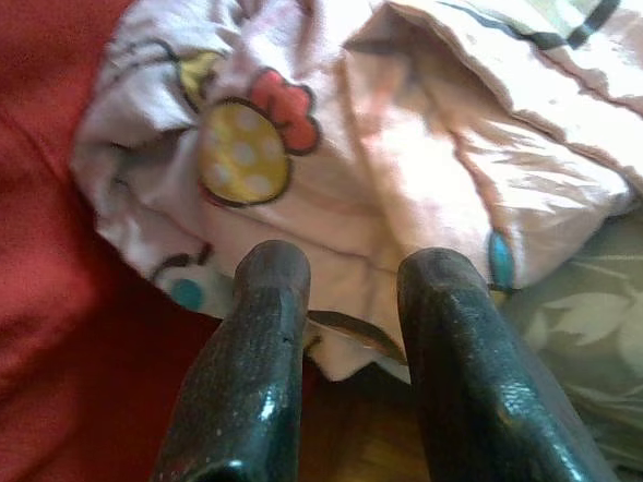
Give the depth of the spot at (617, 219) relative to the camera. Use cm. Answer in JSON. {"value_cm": 25.1}
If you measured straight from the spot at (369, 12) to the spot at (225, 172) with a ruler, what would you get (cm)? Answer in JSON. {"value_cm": 12.8}
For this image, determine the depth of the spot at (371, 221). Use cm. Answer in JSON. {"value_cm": 24.2}
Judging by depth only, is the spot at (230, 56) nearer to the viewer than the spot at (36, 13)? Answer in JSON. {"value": false}
